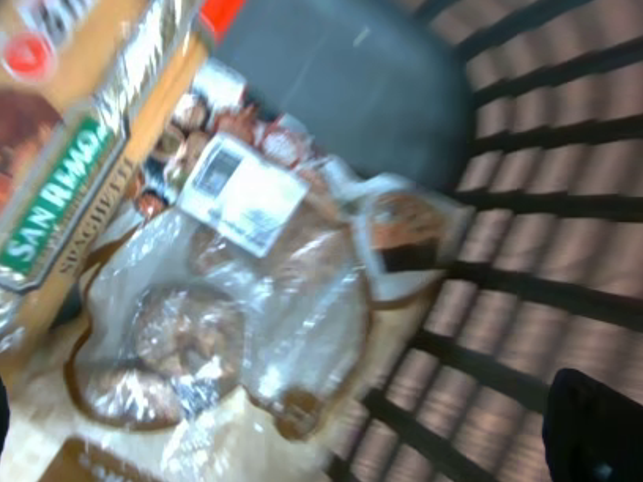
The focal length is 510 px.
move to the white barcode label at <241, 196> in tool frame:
1.1 cm left, 2.3 cm down, 14.5 cm forward
